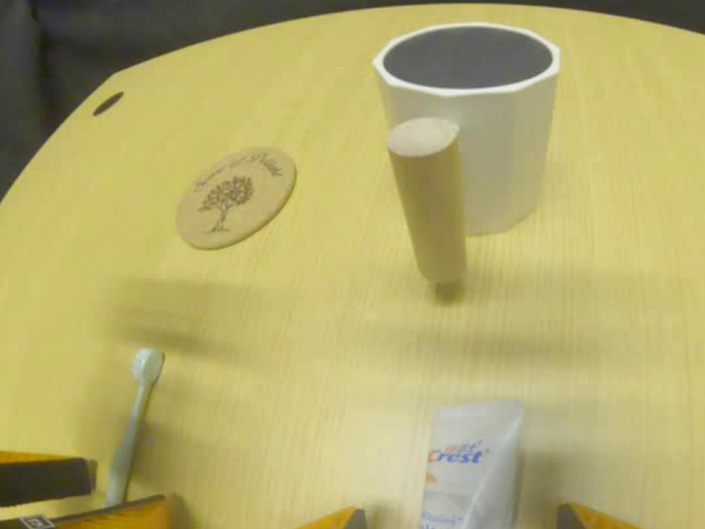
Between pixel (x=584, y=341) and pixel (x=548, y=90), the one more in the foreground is pixel (x=548, y=90).
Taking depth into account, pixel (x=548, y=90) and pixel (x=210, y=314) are 20.7 cm apart.
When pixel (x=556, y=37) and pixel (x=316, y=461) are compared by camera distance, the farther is pixel (x=556, y=37).
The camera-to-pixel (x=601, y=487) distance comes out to 13.4 cm.
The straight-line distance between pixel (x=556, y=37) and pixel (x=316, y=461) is 44.2 cm.
